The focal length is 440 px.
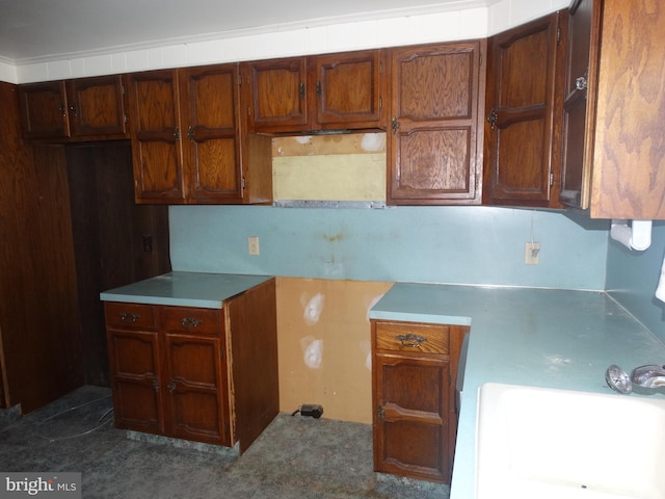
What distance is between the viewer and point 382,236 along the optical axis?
8.15 ft

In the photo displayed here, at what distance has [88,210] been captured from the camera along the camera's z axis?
305 cm

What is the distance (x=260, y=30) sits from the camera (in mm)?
2197

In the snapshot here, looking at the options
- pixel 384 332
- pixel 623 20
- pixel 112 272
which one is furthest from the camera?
pixel 112 272

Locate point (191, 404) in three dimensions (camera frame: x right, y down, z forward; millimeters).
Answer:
(-748, 825, 2336)

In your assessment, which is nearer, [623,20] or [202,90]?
[623,20]

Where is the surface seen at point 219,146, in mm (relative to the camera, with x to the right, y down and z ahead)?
(-602, -552, 2350)

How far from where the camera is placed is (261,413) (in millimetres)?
2578

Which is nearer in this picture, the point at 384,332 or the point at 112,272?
the point at 384,332

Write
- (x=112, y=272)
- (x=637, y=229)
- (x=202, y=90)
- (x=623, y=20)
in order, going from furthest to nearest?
(x=112, y=272), (x=202, y=90), (x=637, y=229), (x=623, y=20)

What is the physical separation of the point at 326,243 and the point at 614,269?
145 cm

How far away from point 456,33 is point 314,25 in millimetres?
675

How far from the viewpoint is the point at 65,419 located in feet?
9.05

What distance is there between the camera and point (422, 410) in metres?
1.97

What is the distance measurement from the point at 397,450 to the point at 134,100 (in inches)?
89.9

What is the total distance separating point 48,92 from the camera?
8.52 feet

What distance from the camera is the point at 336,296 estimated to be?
8.57ft

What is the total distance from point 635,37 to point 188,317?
207 centimetres

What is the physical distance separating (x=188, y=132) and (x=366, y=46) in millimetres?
1036

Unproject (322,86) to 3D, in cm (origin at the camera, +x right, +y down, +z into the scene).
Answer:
(-5, -80, 215)

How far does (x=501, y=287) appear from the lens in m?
2.33

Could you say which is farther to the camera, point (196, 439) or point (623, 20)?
point (196, 439)

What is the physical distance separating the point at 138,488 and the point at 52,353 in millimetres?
1347
